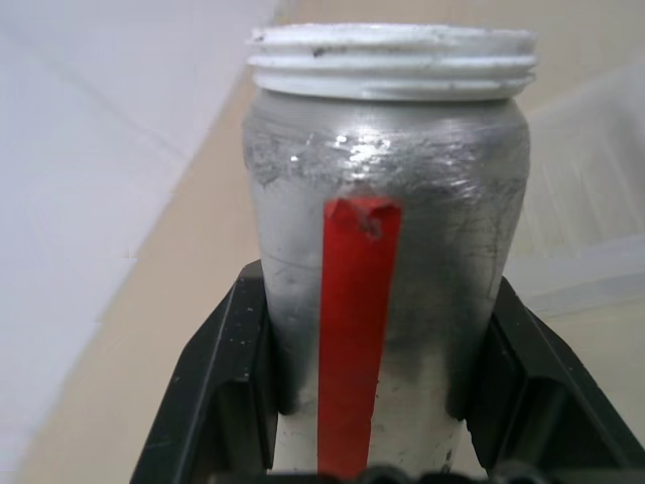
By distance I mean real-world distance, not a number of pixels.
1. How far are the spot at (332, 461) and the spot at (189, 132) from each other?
That's roughly 60 centimeters.
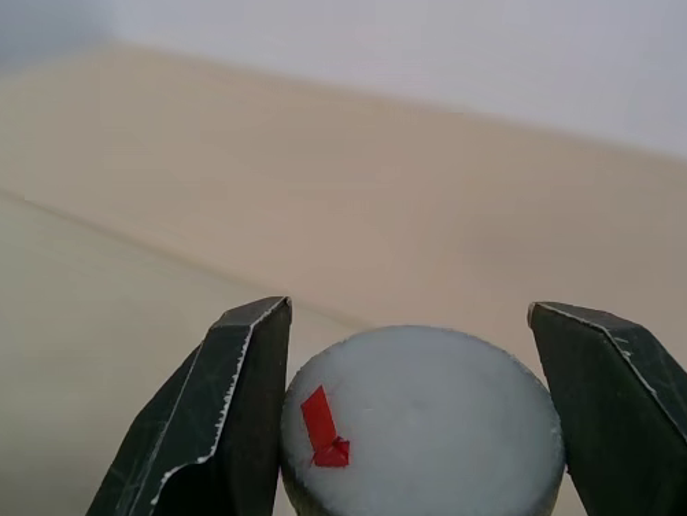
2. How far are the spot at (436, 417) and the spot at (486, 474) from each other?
That's roughly 1 centimeter.
